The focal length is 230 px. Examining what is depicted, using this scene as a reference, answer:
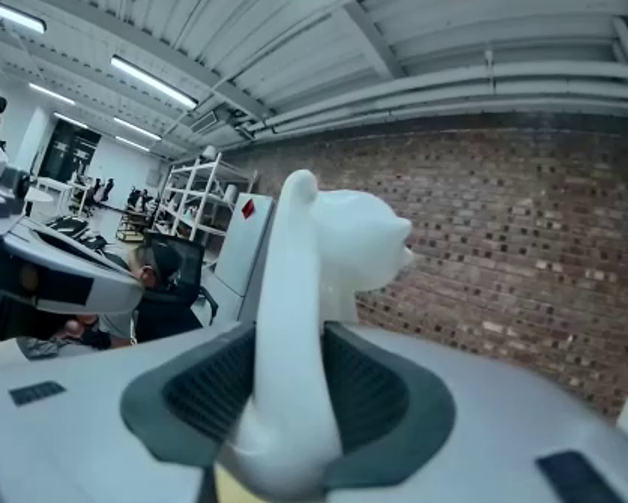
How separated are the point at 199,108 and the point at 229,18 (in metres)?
2.007

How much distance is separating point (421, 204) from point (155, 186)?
16.469 ft

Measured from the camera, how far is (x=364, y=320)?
166.8cm

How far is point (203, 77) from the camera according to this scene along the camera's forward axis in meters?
1.847

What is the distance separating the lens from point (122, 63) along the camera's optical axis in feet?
4.384

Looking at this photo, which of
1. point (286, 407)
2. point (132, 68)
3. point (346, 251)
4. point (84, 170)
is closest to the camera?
point (286, 407)

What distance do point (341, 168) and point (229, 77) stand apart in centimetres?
156.3

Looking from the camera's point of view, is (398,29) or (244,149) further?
(244,149)

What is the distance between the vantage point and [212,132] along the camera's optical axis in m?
3.081

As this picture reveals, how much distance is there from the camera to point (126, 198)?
12.443ft

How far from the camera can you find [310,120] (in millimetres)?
1964

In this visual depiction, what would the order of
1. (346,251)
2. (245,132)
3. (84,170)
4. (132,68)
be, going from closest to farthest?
(346,251) → (132,68) → (245,132) → (84,170)

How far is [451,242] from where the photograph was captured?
1.363 meters

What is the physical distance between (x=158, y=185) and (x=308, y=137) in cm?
377.4

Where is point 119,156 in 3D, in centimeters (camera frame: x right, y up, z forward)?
(-405.5, 182.8, 343.7)

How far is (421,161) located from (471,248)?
28.41 inches

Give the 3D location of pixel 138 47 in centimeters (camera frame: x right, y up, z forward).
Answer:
(-174.3, 198.2, 128.5)

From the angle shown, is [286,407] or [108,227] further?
[108,227]

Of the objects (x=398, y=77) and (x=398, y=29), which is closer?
(x=398, y=29)

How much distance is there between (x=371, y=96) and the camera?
4.748ft

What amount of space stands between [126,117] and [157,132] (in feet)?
2.366

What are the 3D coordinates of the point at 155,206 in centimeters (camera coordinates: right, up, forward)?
(-321.6, 82.0, 388.5)

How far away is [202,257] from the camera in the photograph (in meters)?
1.640
